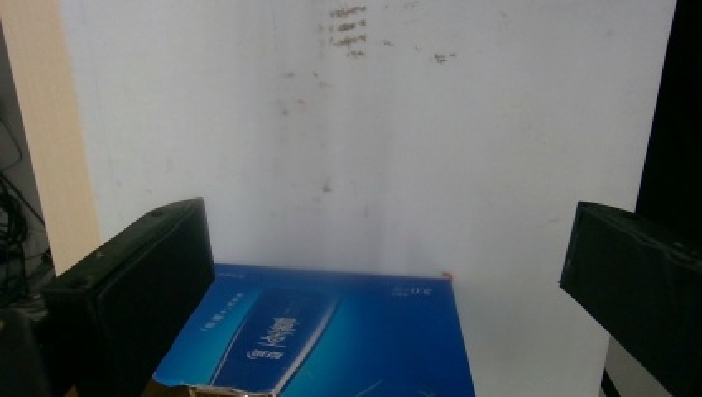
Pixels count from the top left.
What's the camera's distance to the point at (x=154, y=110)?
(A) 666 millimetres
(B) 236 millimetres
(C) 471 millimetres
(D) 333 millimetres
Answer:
(D)
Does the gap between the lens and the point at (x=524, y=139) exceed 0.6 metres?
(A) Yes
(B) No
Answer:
(B)
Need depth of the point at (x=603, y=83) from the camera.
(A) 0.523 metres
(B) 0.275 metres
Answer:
(B)
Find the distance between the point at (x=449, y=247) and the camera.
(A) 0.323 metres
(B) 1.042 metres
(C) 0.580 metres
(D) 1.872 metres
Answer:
(A)
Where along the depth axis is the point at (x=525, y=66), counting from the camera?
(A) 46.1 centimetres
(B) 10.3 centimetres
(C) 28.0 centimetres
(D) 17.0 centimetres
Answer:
(C)
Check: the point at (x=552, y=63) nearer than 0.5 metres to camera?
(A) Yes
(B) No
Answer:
(A)
